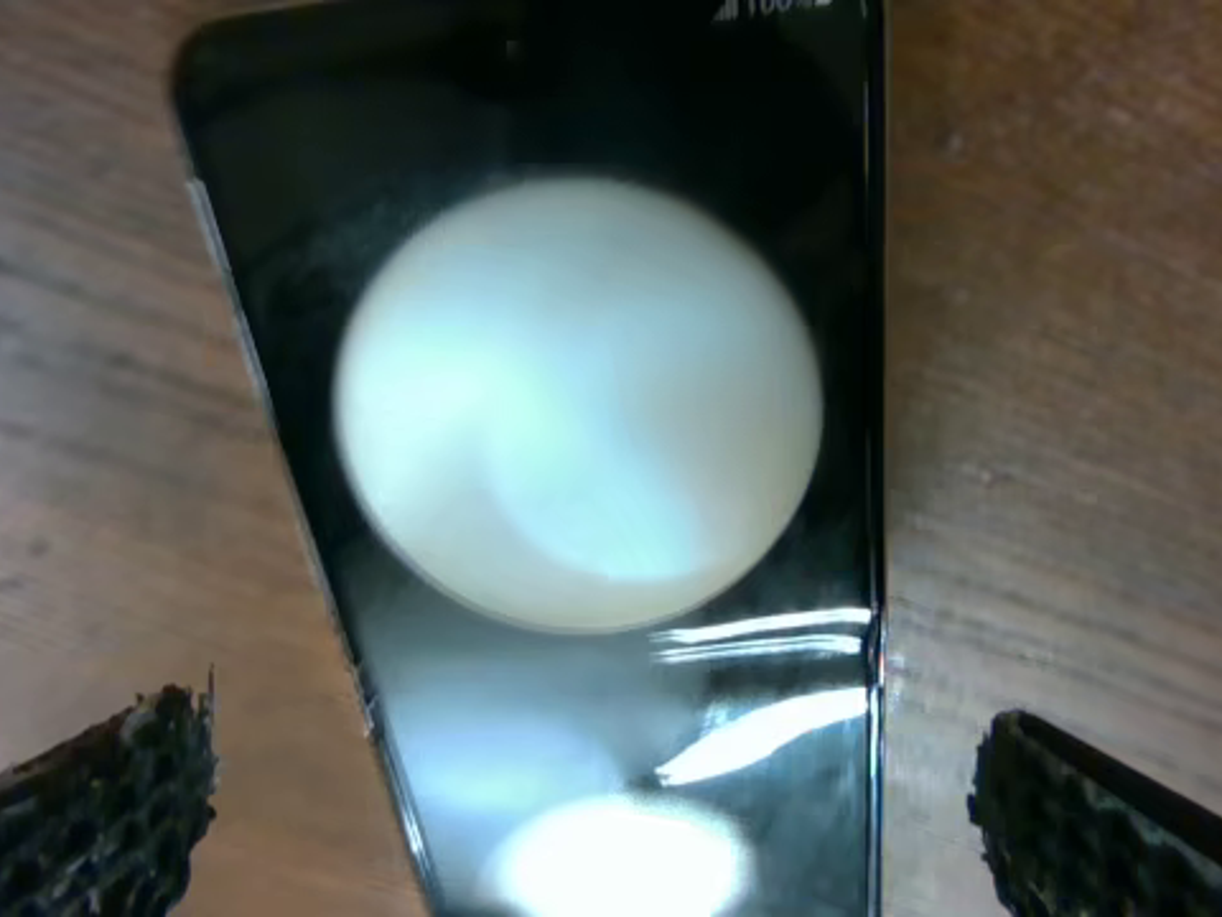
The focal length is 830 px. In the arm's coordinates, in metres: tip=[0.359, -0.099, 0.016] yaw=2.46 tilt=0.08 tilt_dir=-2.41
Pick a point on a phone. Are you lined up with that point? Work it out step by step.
Phone: at (635, 767)
Where the gripper would land: (601, 645)
Offset right in the image ~ 0.005 m
Offset up in the image ~ -0.022 m
Image right, in the arm's axes = (cos(yaw), sin(yaw)) = (cos(2.46), sin(2.46)) = (-0.777, 0.630)
Image up, in the arm's axes = (-sin(yaw), cos(yaw)) = (-0.630, -0.777)
Move = offset right * image right + offset up * image up = 0.005 * (-0.777, 0.630) + (-0.022) * (-0.630, -0.777) = (0.010, 0.020) m
Goal = tip + move = (0.359, -0.099) + (0.010, 0.020) = (0.369, -0.079) m
Distance to move = sqrt(0.010**2 + 0.020**2) = 0.022 m
Lined up (within 0.02 m)? 0.022 >= 0.02, so no
